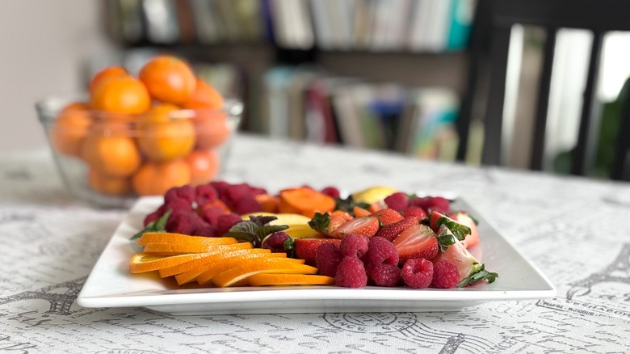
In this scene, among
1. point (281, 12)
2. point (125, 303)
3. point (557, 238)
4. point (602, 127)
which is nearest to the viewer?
point (125, 303)

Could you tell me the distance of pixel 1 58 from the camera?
242 cm

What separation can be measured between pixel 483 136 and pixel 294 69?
1.34 meters

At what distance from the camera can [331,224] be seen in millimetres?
590

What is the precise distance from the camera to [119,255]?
62cm

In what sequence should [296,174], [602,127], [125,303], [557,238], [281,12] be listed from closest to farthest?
[125,303] < [557,238] < [296,174] < [602,127] < [281,12]

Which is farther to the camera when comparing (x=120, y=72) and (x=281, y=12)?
(x=281, y=12)

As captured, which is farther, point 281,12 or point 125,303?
point 281,12

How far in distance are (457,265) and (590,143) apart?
73 cm

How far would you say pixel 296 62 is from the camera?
2.54 m

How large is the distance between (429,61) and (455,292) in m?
1.85

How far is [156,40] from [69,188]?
1931mm

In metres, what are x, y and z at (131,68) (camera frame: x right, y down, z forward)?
(-0.72, -0.43, 2.60)

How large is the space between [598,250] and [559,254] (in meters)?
0.05

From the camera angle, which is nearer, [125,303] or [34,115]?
[125,303]

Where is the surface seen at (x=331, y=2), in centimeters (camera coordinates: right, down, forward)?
(5, -57, 219)

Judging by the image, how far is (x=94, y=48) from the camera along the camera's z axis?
2.77 m

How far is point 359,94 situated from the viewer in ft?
7.22

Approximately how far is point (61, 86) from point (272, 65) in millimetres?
863

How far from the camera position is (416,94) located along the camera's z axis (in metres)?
2.15

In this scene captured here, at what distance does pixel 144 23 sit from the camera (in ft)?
8.68

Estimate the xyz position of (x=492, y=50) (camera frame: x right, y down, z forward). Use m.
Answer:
(0.33, -0.23, 1.23)

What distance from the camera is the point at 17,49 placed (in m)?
2.47
